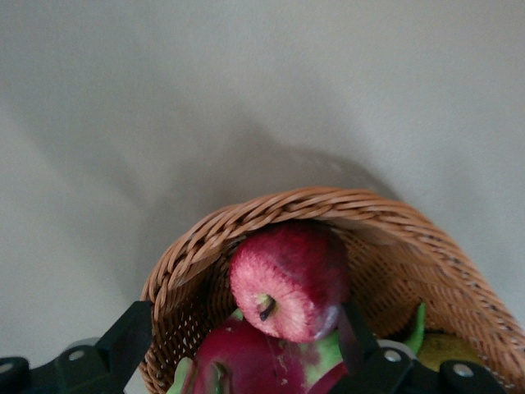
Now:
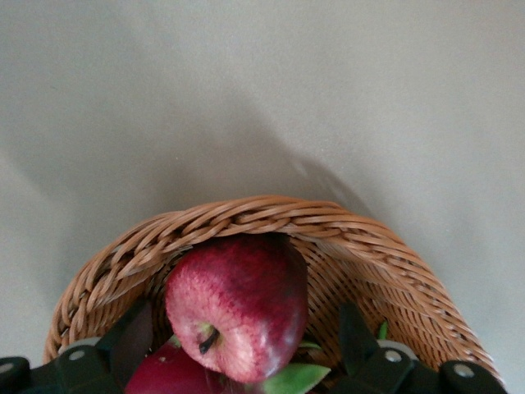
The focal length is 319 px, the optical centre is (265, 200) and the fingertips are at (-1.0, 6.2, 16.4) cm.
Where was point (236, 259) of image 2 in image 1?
[285, 240]
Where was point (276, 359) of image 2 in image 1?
[324, 320]
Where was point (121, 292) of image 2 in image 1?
[190, 276]
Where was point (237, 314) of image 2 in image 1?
[289, 282]
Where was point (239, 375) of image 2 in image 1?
[294, 335]
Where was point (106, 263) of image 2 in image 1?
[182, 249]
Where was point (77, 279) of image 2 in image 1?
[161, 262]
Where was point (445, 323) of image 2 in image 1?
[476, 295]
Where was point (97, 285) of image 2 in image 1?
[176, 268]
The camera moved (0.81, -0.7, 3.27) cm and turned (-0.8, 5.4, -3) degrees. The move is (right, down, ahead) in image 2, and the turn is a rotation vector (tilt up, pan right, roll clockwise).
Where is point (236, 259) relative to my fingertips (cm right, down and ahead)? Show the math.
In image 1: (285, 240)
Lens distortion: small
Without the rotation = (285, 240) rotated by (0.8, -5.4, 3) degrees = (253, 236)
Parallax in y = 236 - 259 = -23 px
Pixels from centre = 236 - 200 = 36 px
Depth = (focal length * move down - pixels from centre * move ahead) / parallax = (319 * (-0.7) - 36 * 3.27) / (-23) = (-223.3 - 117.72) / (-23) = -341.02 / (-23) = 14.8 cm
Right of the camera = (x - centre x) * depth / focal length = (236 - 265) * 14.8 / 319 = -1.3 cm
Down from the camera = (y - centre y) * depth / focal length = (259 - 200) * 14.8 / 319 = 2.7 cm
From the fingertips = (right, down, depth) - fingertips = (-1.3, 2.7, 14.8) - (-1.0, 6.2, 16.4) = (-0.3, -3.5, -1.6) cm
Would the fingertips close on that exact spot? no
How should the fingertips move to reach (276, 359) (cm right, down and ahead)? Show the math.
In image 1: (324, 320)
Lens distortion: small
Without the rotation = (324, 320) rotated by (0.8, -5.4, 3) degrees = (287, 316)
Parallax in y = 316 - 359 = -43 px
Pixels from centre = 316 - 200 = 116 px
Depth = (focal length * move down - pixels from centre * move ahead) / parallax = (319 * (-0.7) - 116 * 3.27) / (-43) = (-223.3 - 379.32) / (-43) = -602.62 / (-43) = 14.0 cm
Right of the camera = (x - centre x) * depth / focal length = (276 - 265) * 14.0 / 319 = 0.5 cm
Down from the camera = (y - centre y) * depth / focal length = (359 - 200) * 14.0 / 319 = 7.0 cm
From the fingertips = (right, down, depth) - fingertips = (0.5, 7.0, 14.0) - (-1.0, 6.2, 16.4) = (1.5, 0.8, -2.4) cm
Would the fingertips close on that exact spot? yes
